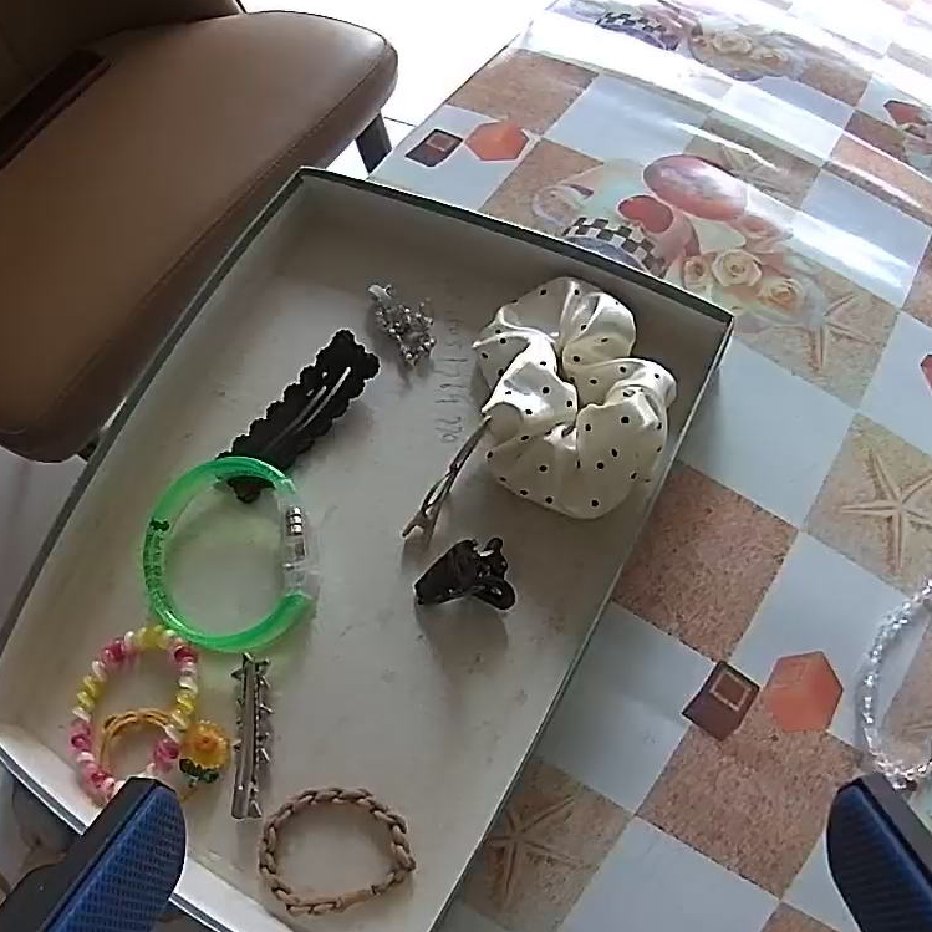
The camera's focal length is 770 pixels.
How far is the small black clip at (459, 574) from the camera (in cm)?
29.0
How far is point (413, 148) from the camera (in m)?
0.356
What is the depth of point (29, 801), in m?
0.282
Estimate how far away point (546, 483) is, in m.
0.280
